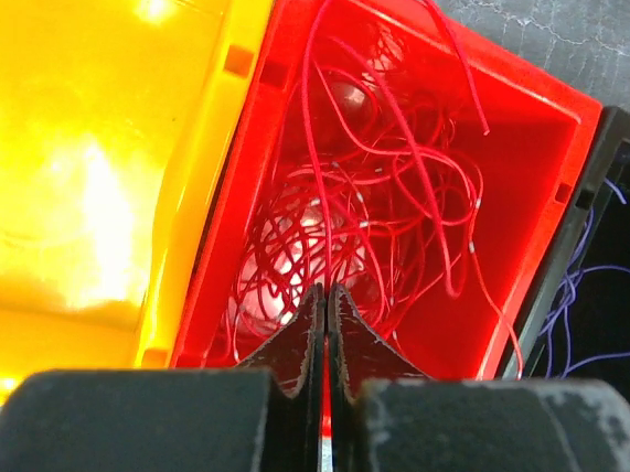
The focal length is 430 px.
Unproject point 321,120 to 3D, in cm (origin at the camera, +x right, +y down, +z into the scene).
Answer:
(0.3, -5.0, 18.8)

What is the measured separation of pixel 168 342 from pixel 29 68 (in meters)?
0.121

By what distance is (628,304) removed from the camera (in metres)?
0.226

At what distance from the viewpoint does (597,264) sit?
24.6 centimetres

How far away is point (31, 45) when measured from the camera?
0.541 feet

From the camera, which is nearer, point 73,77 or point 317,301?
point 317,301

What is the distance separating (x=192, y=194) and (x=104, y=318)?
108mm

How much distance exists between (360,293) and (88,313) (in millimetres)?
124

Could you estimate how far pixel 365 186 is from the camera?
19.7 centimetres

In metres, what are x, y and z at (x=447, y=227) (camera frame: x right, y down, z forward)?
(0.057, -0.004, 0.185)

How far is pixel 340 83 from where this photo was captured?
0.600 feet

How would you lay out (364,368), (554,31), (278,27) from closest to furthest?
(364,368), (278,27), (554,31)

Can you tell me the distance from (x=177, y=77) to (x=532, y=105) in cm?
13.7

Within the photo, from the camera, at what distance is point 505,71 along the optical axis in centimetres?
13.5

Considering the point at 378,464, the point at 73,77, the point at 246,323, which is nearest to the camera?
the point at 378,464

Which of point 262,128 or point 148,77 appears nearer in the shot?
point 262,128

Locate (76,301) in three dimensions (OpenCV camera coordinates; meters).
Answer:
(-0.104, 0.029, 0.191)

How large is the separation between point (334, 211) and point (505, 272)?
0.076m

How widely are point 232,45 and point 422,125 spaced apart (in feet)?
0.330

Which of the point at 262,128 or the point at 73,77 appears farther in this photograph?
the point at 73,77

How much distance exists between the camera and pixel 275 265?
0.659 feet

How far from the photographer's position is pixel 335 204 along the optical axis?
18.4cm

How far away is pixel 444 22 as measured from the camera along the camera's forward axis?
125 mm
